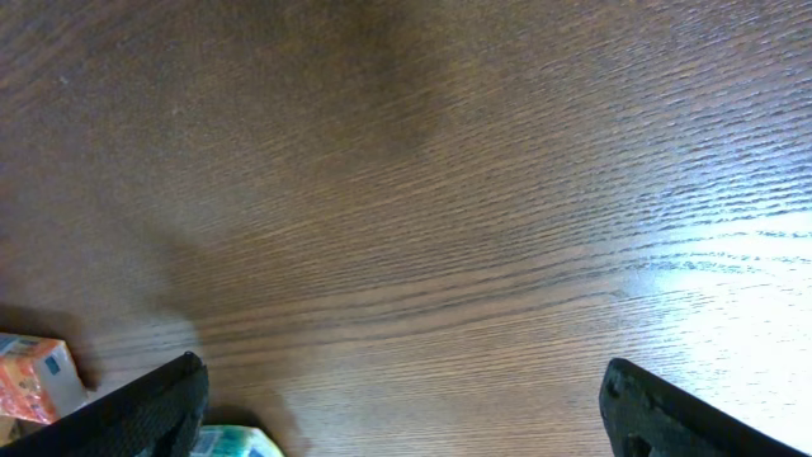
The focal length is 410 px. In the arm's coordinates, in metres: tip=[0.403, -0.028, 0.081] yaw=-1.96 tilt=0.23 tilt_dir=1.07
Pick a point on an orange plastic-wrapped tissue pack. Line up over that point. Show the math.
Orange plastic-wrapped tissue pack: at (43, 392)
Going straight down, the gripper lands at: (450, 230)
Offset right in the picture ≈ -0.249 m
Offset up in the picture ≈ -0.129 m
Picture right, in the arm's axes = (cos(yaw), sin(yaw)) = (cos(-1.96), sin(-1.96)) = (-0.379, -0.925)
Picture up, in the arm's axes = (-sin(yaw), cos(yaw)) = (0.925, -0.379)
Move = offset right × picture right + offset up × picture up = -0.249 × (-0.379, -0.925) + (-0.129) × (0.925, -0.379) = (-0.025, 0.279) m
Target = tip + move = (0.403, -0.028) + (-0.025, 0.279) = (0.378, 0.251) m
Distance to move = √((-0.025)² + 0.279²) = 0.280 m
Lined up already (within 0.02 m)? 0.280 ≥ 0.02, so no
